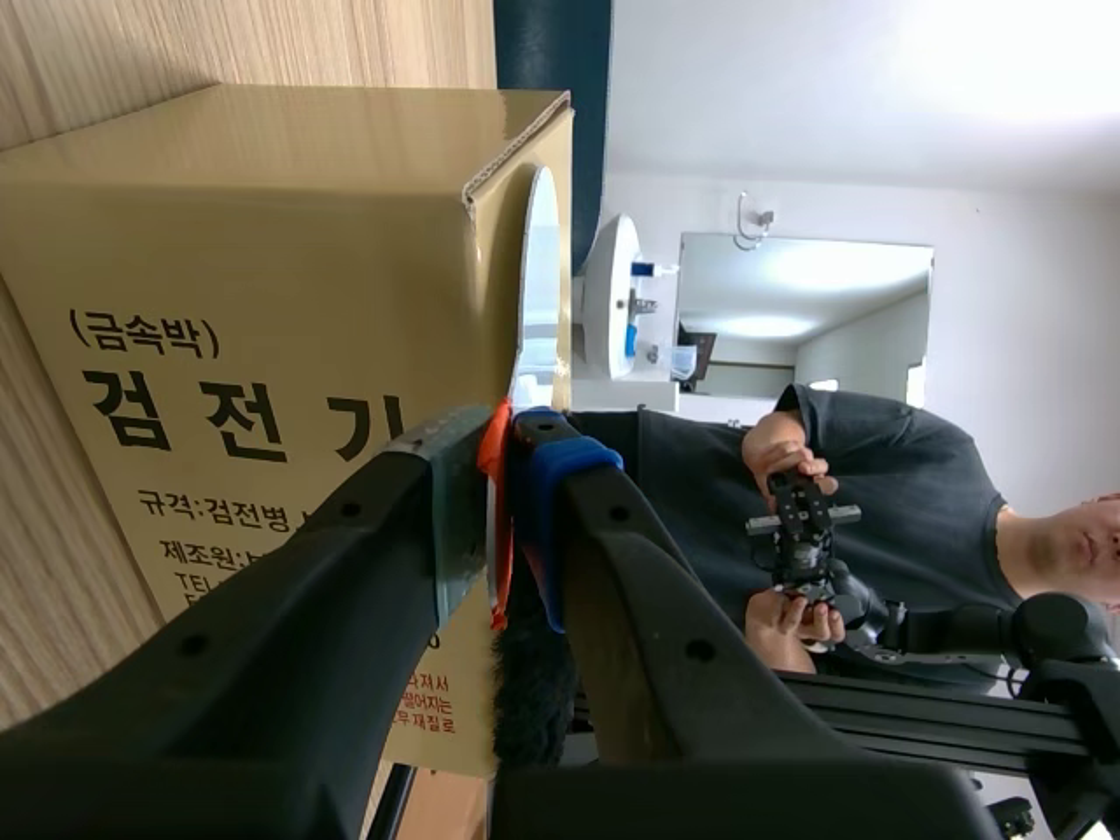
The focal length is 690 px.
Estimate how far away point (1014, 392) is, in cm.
250.2
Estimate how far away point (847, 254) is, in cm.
260.3
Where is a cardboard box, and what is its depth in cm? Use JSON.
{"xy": [265, 228], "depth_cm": 11.9}
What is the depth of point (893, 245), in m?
2.54
